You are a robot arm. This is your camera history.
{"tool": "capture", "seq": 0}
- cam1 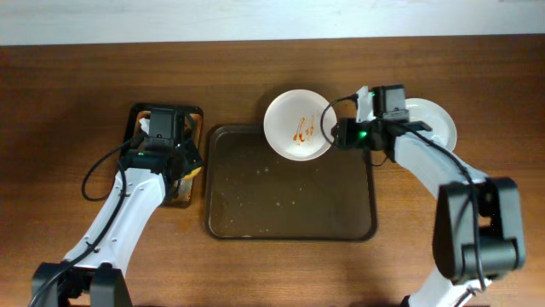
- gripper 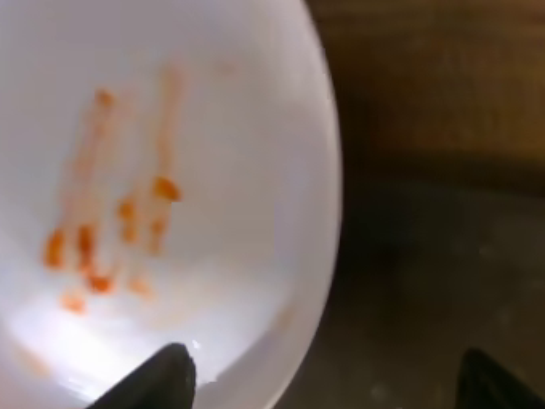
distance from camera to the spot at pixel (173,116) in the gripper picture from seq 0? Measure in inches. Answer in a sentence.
The spot at pixel (173,116) in the gripper picture from seq 0 sits about 6.0 inches away.
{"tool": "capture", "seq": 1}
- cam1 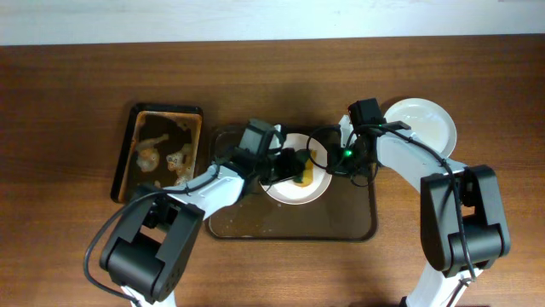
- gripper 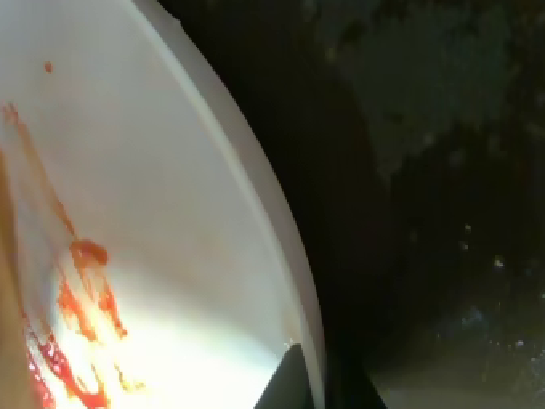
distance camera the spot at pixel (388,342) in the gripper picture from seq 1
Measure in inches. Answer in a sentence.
The camera is 3.7 inches from the spot at pixel (388,342) in the gripper picture from seq 1.
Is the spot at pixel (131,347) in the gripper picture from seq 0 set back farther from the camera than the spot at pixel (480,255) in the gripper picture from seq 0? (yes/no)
Yes
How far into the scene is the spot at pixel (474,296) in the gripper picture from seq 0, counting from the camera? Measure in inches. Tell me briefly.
5.2 inches from the camera.
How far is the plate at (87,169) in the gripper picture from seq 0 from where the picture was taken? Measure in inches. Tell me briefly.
Around 6.5 inches.
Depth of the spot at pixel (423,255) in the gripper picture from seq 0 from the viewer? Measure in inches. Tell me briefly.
Close to 5.5 inches.
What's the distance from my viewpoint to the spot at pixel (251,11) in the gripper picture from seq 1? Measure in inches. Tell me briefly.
I'd say 3.3 inches.
